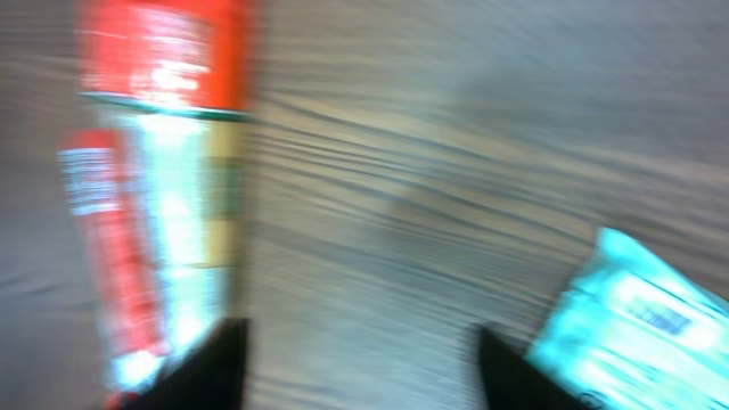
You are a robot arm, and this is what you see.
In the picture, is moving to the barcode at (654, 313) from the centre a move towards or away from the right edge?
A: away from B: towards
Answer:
B
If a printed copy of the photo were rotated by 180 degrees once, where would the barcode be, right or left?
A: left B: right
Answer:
A
